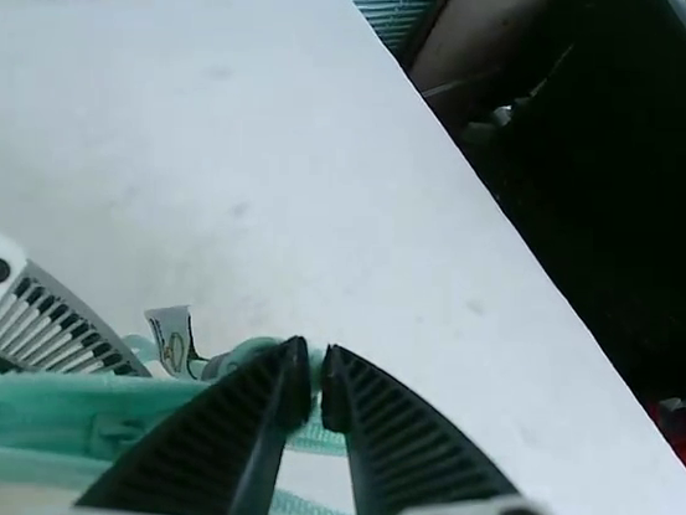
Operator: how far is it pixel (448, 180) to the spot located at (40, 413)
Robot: 37.2 centimetres
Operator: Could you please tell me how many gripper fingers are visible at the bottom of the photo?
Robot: Two
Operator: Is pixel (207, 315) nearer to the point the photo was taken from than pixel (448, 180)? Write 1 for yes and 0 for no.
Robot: 1
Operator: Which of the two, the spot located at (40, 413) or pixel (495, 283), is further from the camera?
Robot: pixel (495, 283)
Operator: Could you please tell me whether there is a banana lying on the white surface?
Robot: No, there is no banana on the white surface.
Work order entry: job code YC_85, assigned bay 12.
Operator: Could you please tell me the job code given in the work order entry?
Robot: YC_85
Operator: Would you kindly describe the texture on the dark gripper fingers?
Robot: Parallel ridges
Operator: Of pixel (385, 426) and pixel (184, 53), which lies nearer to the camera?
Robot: pixel (385, 426)
